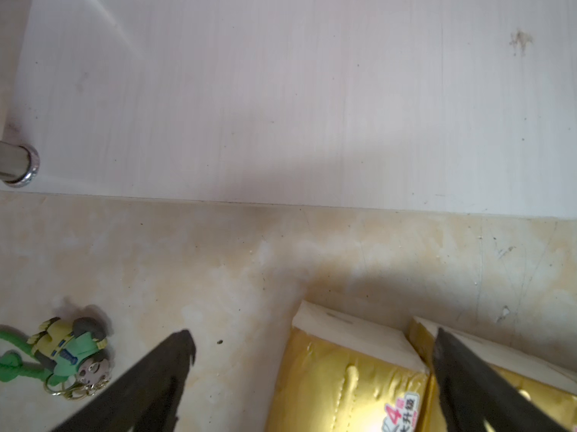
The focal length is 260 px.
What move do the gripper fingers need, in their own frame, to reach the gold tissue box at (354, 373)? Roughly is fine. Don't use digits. right by three centimetres; down by six centimetres; forward by three centimetres
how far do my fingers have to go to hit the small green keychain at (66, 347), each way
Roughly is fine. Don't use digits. left by twenty centimetres; down by eleven centimetres; forward by eight centimetres
